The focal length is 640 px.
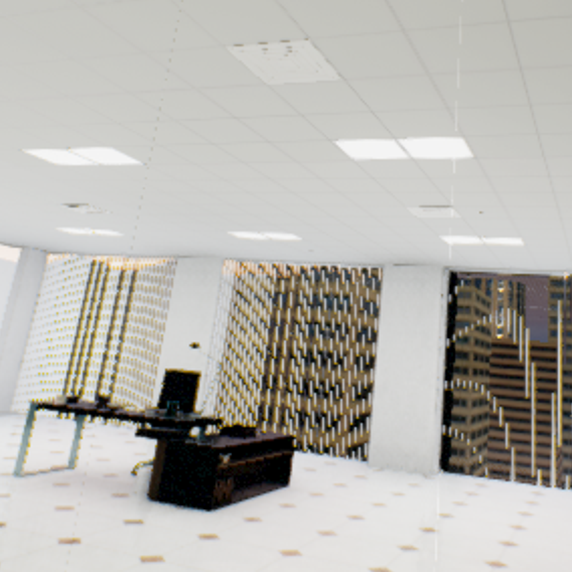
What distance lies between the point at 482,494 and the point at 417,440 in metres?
1.54

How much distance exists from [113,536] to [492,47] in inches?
191

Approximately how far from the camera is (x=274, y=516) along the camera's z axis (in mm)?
6879

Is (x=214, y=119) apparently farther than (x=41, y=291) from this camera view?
No

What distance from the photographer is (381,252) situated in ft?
31.1

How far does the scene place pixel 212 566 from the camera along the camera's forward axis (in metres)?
5.27

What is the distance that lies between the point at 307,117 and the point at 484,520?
504 cm

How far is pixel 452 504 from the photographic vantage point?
313 inches

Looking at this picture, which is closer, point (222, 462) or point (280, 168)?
point (280, 168)

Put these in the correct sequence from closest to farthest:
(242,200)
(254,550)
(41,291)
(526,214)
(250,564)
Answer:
1. (250,564)
2. (254,550)
3. (526,214)
4. (242,200)
5. (41,291)

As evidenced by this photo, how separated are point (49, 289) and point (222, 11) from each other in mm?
11860

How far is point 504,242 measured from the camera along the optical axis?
7.73 metres

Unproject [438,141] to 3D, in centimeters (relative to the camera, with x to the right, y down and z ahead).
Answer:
(108, -102, 438)

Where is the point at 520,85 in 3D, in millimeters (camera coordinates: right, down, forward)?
(1297, -1097, 3286)

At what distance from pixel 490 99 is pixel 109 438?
9364mm

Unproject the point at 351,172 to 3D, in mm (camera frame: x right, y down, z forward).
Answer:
(571, -987, 5434)

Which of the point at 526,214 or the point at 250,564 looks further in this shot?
the point at 526,214

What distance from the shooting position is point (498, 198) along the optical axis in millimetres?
5708

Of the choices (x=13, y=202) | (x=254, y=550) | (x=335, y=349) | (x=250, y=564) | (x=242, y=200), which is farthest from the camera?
(x=335, y=349)

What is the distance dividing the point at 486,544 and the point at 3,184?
20.4 ft

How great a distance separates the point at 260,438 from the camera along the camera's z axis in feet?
26.0

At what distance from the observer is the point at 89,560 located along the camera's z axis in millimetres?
5267

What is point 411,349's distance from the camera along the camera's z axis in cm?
1028
